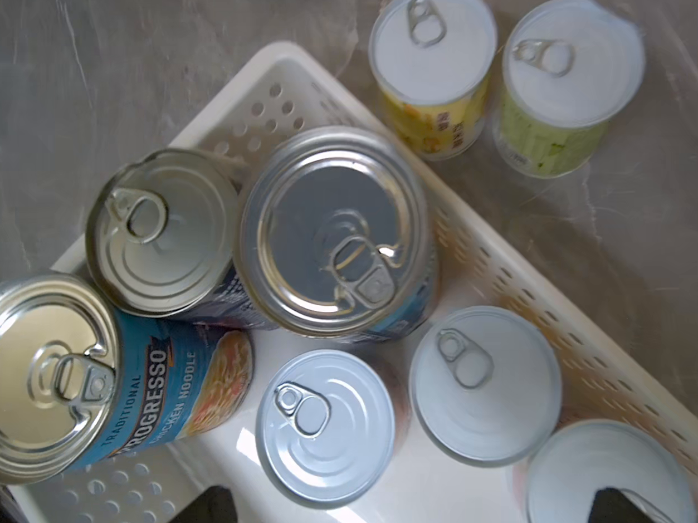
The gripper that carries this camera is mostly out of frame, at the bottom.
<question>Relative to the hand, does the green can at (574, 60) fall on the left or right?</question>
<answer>Right.</answer>
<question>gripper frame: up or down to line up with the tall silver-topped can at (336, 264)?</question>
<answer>Up.</answer>
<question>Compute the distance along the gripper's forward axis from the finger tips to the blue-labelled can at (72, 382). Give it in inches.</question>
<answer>2.6 in.</answer>
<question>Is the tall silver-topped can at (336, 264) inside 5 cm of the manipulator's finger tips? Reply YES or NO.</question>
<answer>NO.</answer>
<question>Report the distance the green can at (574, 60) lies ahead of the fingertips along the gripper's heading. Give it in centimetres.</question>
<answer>17.8 cm.</answer>
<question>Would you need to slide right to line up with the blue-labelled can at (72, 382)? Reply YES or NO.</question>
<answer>NO.</answer>
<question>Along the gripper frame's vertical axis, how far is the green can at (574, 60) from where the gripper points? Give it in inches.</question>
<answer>4.0 in up.</answer>
